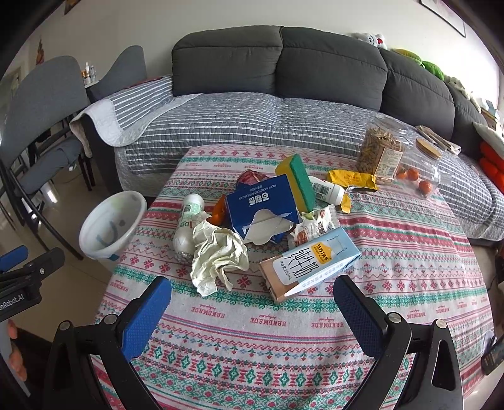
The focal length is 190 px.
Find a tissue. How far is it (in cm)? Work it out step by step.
Pixel: (218, 254)
Edge pixels: (194, 257), (248, 261)
Size in pixels = sqrt((248 - 194)**2 + (261 - 257)**2) = 54 px
Physical size ~ 6.6 cm
Distance = focal length * physical size / size in pixels = 190 * 6.6 / 54 = 23.2 cm
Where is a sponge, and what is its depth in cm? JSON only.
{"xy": [299, 183], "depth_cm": 26.7}
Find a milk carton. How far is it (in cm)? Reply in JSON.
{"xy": [310, 263], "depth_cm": 21.1}
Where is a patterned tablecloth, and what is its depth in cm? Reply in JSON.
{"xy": [394, 283], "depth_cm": 21.3}
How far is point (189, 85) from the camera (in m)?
0.776
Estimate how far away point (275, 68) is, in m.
0.723
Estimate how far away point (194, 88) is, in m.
0.786
